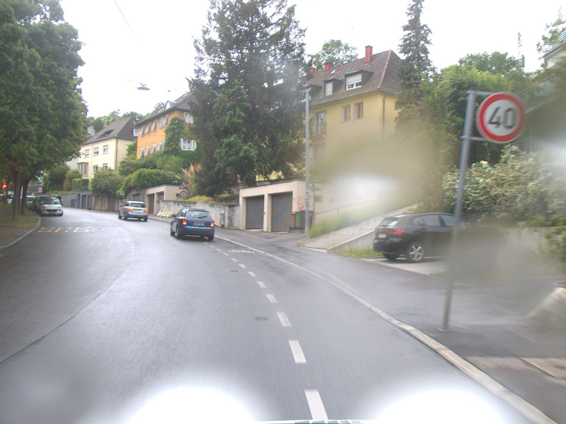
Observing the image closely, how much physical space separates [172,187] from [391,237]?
4712cm

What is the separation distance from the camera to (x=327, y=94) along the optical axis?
52.5 meters

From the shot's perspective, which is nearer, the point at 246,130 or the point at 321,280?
the point at 321,280

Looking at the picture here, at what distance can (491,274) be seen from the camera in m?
12.7

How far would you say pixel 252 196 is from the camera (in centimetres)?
3842

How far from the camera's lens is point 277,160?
4421cm

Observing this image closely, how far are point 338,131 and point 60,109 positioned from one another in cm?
3148

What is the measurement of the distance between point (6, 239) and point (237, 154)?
19817 mm

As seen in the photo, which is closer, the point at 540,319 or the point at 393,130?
the point at 540,319

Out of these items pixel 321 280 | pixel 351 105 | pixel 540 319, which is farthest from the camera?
pixel 351 105

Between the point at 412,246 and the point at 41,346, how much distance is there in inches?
479

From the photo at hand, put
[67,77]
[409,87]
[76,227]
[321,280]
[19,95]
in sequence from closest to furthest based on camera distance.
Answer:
[321,280] < [67,77] < [19,95] < [76,227] < [409,87]

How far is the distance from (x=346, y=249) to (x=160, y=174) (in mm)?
48788

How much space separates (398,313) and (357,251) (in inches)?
454

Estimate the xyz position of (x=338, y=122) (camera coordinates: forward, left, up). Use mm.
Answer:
(49584, -4809, 7487)

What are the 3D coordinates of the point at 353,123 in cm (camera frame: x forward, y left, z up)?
(4809, -594, 713)

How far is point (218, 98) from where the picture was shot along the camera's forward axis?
140 feet

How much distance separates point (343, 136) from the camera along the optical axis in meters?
48.9

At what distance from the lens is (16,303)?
9.47 metres

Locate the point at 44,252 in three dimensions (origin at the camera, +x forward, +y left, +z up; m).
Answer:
(19.46, 7.95, -1.28)

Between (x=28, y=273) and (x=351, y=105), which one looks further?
(x=351, y=105)

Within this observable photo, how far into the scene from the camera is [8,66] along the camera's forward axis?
42.7ft

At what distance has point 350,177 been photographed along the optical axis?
4019cm
